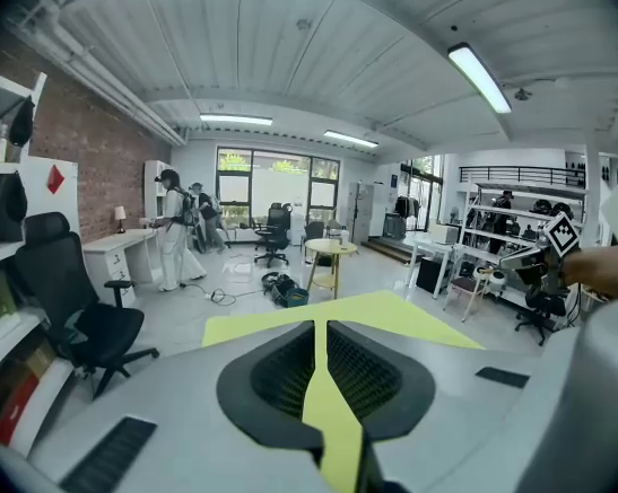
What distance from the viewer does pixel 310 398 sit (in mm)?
405

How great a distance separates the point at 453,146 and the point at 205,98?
6.327 meters

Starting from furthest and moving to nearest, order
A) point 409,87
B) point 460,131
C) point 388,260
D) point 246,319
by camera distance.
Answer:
point 388,260 > point 460,131 > point 409,87 > point 246,319

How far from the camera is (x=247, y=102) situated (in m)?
2.766

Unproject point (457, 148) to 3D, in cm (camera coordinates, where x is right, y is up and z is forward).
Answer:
(417.3, 277.1, 351.6)

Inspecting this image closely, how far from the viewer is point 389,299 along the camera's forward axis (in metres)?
0.953

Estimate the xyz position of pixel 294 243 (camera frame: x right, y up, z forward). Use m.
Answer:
(-0.547, 0.125, 6.448)

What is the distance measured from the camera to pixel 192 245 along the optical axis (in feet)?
16.875

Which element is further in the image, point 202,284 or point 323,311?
point 202,284

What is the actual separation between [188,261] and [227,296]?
1.184 m

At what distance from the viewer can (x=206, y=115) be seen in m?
2.839

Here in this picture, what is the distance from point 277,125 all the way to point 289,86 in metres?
2.184

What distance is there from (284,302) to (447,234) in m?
3.272

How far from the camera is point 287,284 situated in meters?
2.924

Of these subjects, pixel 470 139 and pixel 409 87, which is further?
pixel 470 139

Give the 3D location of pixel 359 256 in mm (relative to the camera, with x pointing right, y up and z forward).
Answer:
(1629, -336, 5440)

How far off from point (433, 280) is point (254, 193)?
6120mm

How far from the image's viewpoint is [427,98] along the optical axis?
2.222m

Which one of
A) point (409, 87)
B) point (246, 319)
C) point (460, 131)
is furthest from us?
point (460, 131)

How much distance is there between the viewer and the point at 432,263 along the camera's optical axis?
3036 millimetres

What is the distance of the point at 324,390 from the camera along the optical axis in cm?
43.0

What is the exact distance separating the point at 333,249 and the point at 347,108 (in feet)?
11.123
